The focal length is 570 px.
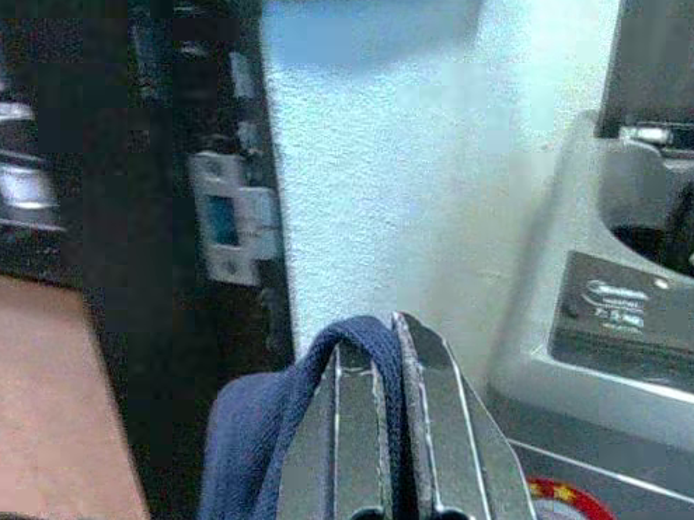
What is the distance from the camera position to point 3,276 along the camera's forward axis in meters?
0.50

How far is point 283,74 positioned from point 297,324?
137 millimetres

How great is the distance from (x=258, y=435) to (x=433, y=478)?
5.0cm

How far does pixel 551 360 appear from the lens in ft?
1.16

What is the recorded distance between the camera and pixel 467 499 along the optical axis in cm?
6.7

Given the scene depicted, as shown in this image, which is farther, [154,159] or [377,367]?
[154,159]

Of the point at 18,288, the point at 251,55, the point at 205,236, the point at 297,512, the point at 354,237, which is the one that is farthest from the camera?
the point at 18,288

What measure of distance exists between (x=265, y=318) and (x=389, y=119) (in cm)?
21.1

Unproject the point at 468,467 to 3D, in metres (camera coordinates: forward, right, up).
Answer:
(0.071, 0.015, -0.026)

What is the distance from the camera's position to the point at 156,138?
281 mm

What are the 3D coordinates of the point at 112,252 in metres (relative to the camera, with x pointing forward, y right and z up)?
(0.325, -0.136, 0.004)

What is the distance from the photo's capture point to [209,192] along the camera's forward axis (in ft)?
0.95

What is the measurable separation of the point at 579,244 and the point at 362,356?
0.46 meters

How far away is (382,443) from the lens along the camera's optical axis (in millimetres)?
73

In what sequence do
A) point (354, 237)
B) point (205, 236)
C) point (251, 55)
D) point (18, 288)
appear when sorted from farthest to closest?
point (18, 288) > point (354, 237) > point (205, 236) > point (251, 55)

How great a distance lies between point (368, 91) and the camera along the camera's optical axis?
15.86 inches

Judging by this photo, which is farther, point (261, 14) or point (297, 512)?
point (261, 14)

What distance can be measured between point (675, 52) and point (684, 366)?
0.43m

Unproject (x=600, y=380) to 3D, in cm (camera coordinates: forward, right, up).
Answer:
(33.0, 14.3, -6.8)

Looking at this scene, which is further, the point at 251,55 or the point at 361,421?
the point at 251,55

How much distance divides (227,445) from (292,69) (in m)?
0.22

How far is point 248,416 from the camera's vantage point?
114 mm

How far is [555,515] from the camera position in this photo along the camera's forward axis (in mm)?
364
